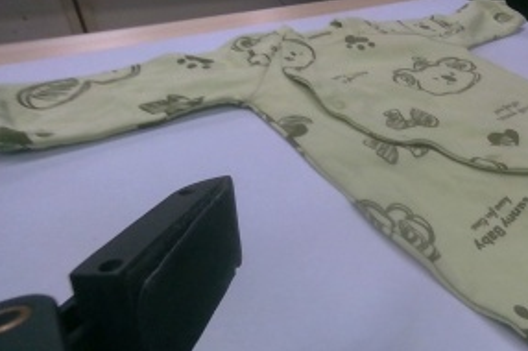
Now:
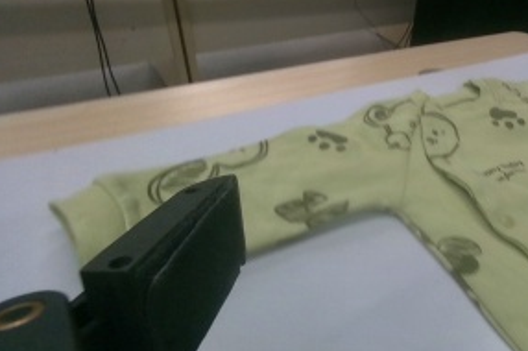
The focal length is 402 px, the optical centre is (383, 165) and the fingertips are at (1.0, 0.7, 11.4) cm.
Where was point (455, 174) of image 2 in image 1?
[302, 77]
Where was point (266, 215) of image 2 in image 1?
[131, 110]
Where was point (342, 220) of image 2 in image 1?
[198, 110]
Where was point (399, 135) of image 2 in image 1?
[261, 56]
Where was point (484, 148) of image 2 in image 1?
[336, 63]
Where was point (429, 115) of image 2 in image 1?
[288, 41]
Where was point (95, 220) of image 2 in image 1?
out of view
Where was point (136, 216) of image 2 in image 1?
[4, 111]
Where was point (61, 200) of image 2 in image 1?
out of view
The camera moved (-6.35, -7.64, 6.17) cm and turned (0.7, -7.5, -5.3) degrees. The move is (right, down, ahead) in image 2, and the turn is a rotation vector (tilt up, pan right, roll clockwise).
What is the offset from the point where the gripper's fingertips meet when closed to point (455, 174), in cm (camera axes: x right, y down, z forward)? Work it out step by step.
In image 1: (302, 77)
Lens distortion: small
With the camera's turn undone = (302, 77) rotated by (-0.7, 7.5, 5.3) degrees = (364, 79)
Parallax in y = 79 − 174 = -95 px
Pixels from centre = 79 − 165 = -86 px
Depth = (focal length × move down − pixels from centre × move ahead) ÷ parallax = (402 × (-7.64) − (-86) × 6.17) ÷ (-95) = (-3071.28 − (-530.62)) ÷ (-95) = -2540.66 ÷ (-95) = 26.7 cm
Right of the camera = (x − centre x) × depth ÷ focal length = (455 − 383) × 26.7 ÷ 402 = 4.8 cm
Down from the camera = (y − centre y) × depth ÷ focal length = (174 − 165) × 26.7 ÷ 402 = 0.6 cm
From the fingertips = (right, down, depth) − fingertips = (4.8, 0.6, 26.7) − (1.0, 0.7, 11.4) = (3.8, -0.1, 15.3) cm
Between the fingers? no
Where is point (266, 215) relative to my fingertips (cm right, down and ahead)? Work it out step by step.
In image 1: (131, 110)
Lens distortion: small
With the camera's turn undone = (131, 110) rotated by (-0.7, 7.5, 5.3) degrees = (205, 99)
Parallax in y = 99 − 215 = -116 px
Pixels from centre = 99 − 165 = -66 px
Depth = (focal length × move down − pixels from centre × move ahead) ÷ parallax = (402 × (-7.64) − (-66) × 6.17) ÷ (-116) = (-3071.28 − (-407.22)) ÷ (-116) = -2664.06 ÷ (-116) = 23.0 cm
Right of the camera = (x − centre x) × depth ÷ focal length = (266 − 383) × 23.0 ÷ 402 = -6.7 cm
Down from the camera = (y − centre y) × depth ÷ focal length = (215 − 165) × 23.0 ÷ 402 = 2.9 cm
From the fingertips = (right, down, depth) − fingertips = (-6.7, 2.9, 23.0) − (1.0, 0.7, 11.4) = (-7.7, 2.2, 11.6) cm
Between the fingers? no
